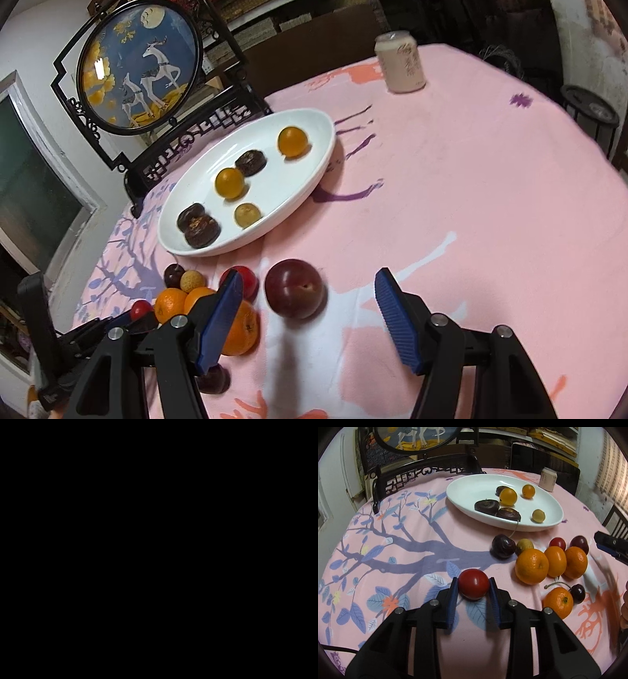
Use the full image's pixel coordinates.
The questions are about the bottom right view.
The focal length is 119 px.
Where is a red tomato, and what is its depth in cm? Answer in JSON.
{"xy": [474, 583], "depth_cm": 10.3}
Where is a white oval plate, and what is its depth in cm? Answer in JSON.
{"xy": [473, 491], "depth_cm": 26.8}
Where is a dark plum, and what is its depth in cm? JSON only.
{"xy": [503, 546], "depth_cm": 13.6}
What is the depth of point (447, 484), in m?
0.330
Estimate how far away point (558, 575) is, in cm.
12.1
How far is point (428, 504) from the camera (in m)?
0.241
